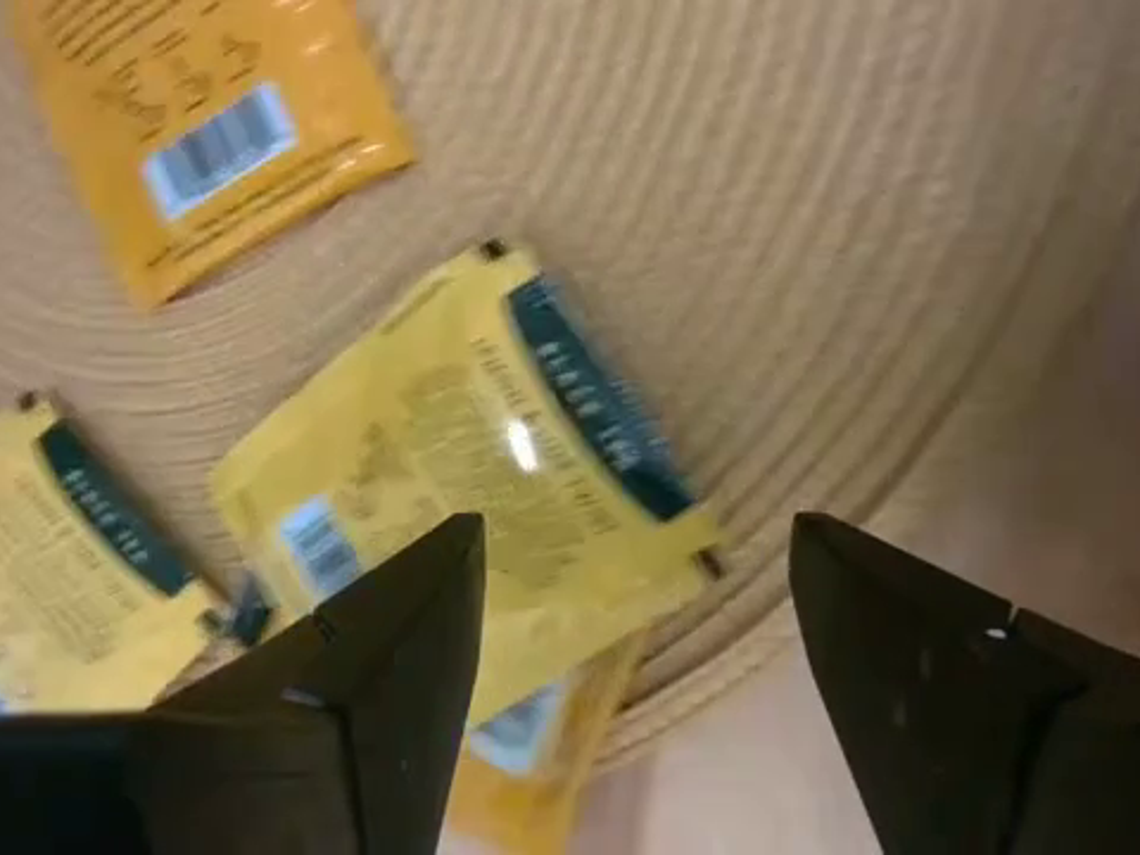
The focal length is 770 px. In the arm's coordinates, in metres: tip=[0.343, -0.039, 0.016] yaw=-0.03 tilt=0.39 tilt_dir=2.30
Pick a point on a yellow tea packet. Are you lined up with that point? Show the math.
Yellow tea packet: pixel (528, 756)
Going straight down, the gripper lands at: (667, 538)
Offset right in the picture ≈ -0.026 m
Offset up in the picture ≈ -0.042 m
Picture right, in the arm's axes = (cos(yaw), sin(yaw)) = (cos(-0.03), sin(-0.03)) = (1.000, -0.030)
Picture up, in the arm's axes = (-sin(yaw), cos(yaw)) = (0.030, 1.000)
Move = offset right × picture right + offset up × picture up = -0.026 × (1.000, -0.030) + (-0.042) × (0.030, 1.000) = (-0.027, -0.041) m
New position = tip + move = (0.343, -0.039) + (-0.027, -0.041) = (0.316, -0.080) m
Length of the move = √((-0.027)² + (-0.041)²) = 0.049 m
Lined up (within 0.02 m)? 0.049 ≥ 0.02, so no
